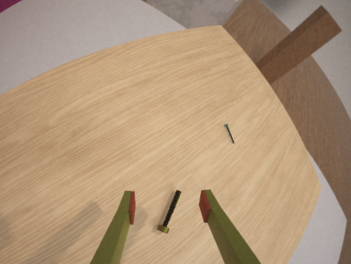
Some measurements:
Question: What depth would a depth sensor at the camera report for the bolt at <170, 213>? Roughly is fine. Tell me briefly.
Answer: Maybe 165mm.

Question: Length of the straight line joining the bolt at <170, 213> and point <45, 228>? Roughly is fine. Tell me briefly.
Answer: It's about 117mm.

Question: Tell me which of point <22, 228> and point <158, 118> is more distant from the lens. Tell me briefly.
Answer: The more distant is point <158, 118>.

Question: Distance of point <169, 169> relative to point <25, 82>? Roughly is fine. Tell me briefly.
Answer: About 186mm apart.

